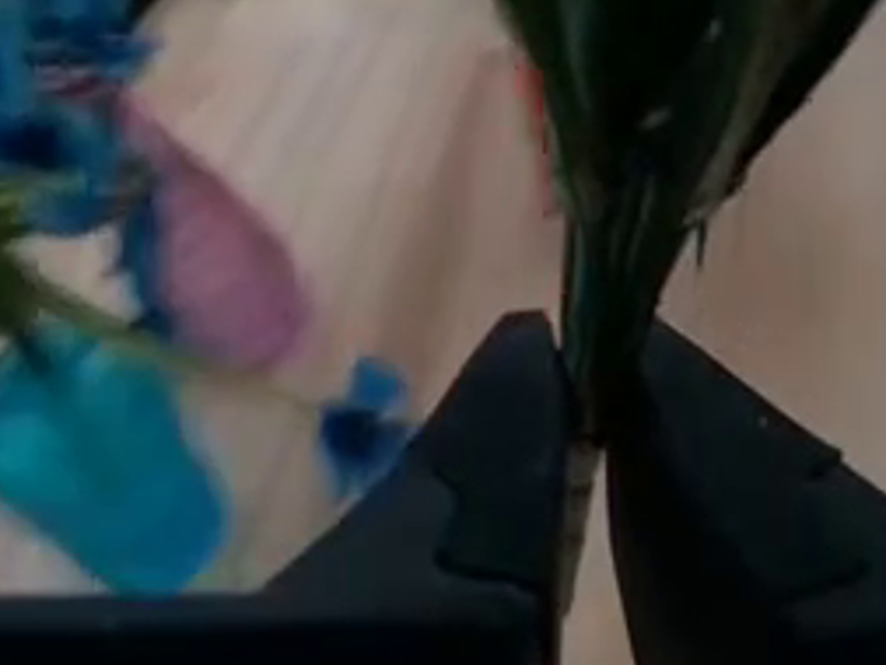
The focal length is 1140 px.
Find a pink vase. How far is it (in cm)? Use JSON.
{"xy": [232, 292], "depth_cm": 45.8}
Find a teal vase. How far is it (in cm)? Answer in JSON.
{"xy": [85, 463], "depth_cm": 36.3}
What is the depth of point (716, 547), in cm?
7.0
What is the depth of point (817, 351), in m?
0.414
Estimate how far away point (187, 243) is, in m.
0.445
